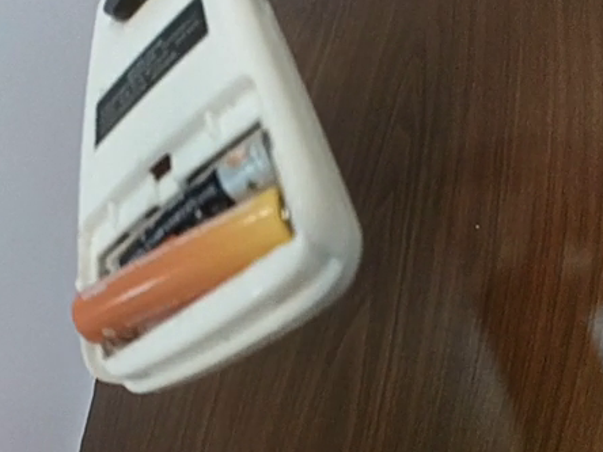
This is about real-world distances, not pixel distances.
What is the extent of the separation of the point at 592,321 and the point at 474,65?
0.730ft

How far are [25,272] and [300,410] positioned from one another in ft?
1.47

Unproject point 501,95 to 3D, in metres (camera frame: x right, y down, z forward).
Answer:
(0.147, -0.098, 0.306)

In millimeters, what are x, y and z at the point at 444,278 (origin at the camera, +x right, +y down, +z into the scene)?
(92, 34, 283)

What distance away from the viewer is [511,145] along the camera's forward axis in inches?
11.21

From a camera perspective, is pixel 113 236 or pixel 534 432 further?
pixel 534 432

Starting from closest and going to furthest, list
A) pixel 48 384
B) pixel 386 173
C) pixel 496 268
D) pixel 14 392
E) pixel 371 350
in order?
pixel 496 268, pixel 371 350, pixel 386 173, pixel 14 392, pixel 48 384

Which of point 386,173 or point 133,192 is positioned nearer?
point 133,192

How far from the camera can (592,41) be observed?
0.27 metres

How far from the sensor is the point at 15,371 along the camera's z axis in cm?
52.8

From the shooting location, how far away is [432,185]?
0.32 m

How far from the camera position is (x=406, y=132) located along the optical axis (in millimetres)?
359

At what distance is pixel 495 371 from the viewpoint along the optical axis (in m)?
0.23

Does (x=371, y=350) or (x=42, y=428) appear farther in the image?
(x=42, y=428)

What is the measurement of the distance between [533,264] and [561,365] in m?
0.06

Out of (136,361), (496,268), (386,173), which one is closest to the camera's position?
(136,361)

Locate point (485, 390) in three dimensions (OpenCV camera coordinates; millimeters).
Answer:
(104, 93, 233)

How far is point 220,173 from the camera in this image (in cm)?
6.6

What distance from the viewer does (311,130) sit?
2.50 inches

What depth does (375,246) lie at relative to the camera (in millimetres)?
335

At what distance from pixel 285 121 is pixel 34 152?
24.82 inches

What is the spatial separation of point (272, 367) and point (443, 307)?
155 millimetres

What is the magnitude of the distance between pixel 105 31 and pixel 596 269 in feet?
0.83
